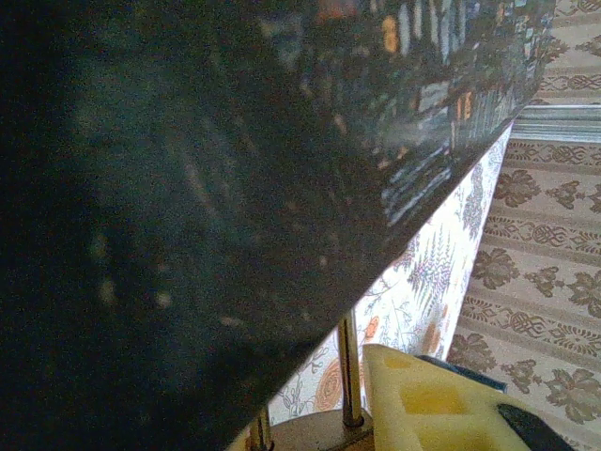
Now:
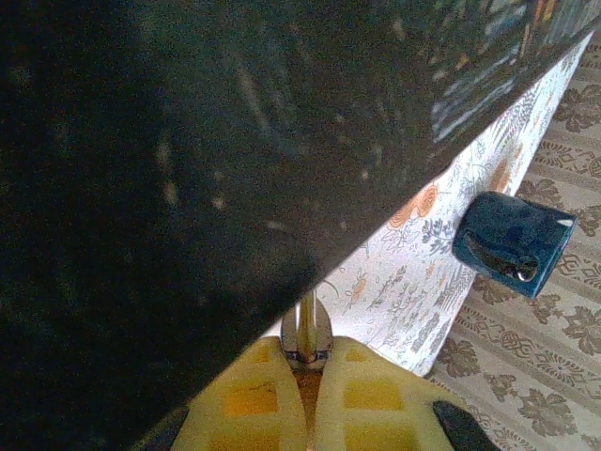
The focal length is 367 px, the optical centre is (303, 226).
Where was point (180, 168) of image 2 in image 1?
moved
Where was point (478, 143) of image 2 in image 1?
[404, 313]
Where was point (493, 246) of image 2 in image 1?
hidden
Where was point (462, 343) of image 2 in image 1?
out of view
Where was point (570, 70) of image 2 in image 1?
[477, 238]
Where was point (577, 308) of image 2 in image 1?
out of view
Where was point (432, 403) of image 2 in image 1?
on the gripper
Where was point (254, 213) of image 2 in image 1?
moved
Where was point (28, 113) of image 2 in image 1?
out of view
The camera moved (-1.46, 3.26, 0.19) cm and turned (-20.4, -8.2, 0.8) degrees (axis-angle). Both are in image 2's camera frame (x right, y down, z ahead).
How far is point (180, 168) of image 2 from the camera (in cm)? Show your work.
Match in image 1: it moved, so can't triangulate
Estimated depth ≈ 4.3 cm
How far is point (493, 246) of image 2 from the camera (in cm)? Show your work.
Match in image 1: hidden, so can't triangulate
Estimated depth ≈ 34.0 cm
